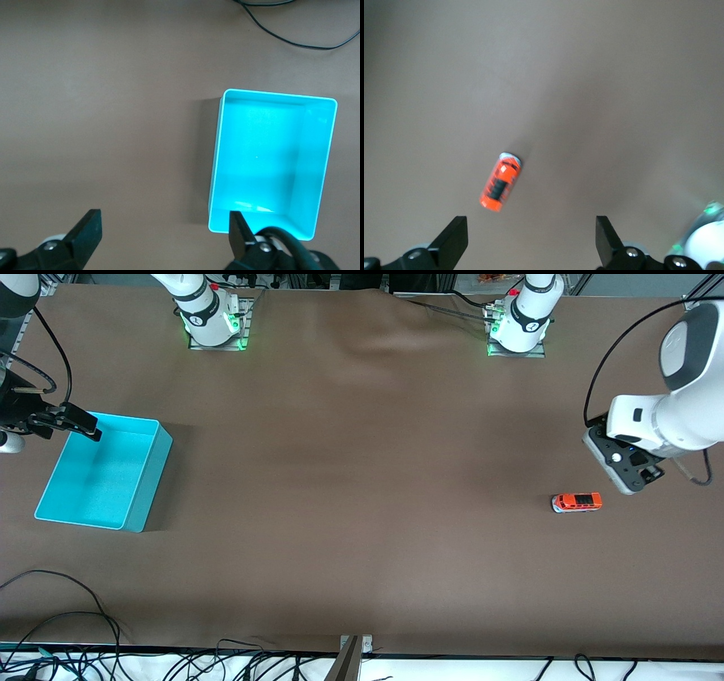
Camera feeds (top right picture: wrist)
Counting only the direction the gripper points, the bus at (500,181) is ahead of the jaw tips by 300 mm.
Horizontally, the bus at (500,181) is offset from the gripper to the left.
